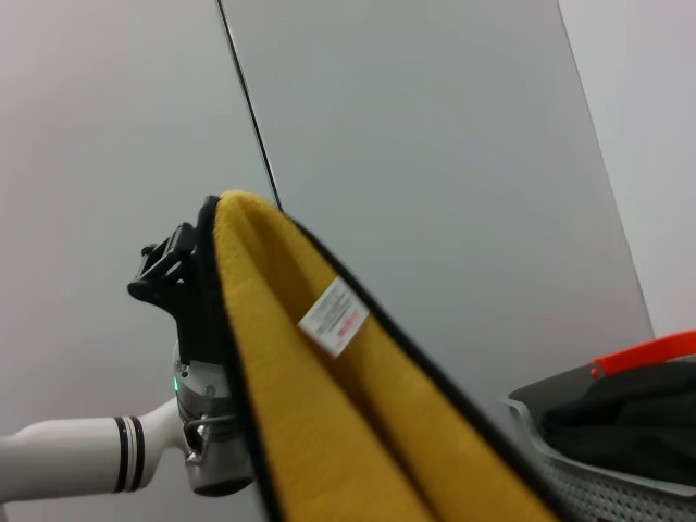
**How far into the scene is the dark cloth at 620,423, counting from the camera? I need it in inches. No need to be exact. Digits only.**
19

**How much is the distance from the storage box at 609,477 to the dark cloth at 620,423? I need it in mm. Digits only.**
41

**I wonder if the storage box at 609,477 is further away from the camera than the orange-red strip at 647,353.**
No

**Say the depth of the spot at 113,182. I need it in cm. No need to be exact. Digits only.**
76

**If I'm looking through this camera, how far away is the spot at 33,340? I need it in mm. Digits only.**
737

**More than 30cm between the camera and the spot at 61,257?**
Yes

